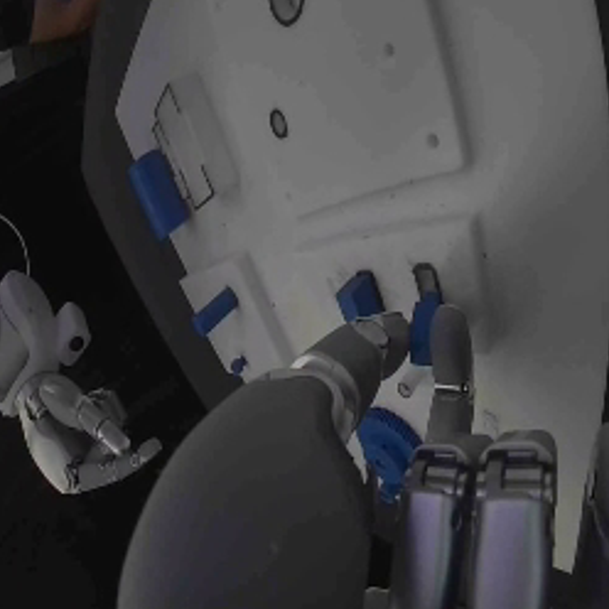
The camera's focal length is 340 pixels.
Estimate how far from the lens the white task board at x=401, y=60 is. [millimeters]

108mm

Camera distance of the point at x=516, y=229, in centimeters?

10.9cm

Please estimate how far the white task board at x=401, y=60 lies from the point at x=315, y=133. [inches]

2.1in

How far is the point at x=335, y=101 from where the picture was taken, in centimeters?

13.7cm

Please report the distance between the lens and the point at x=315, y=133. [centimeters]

15.3cm

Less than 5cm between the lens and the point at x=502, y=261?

No

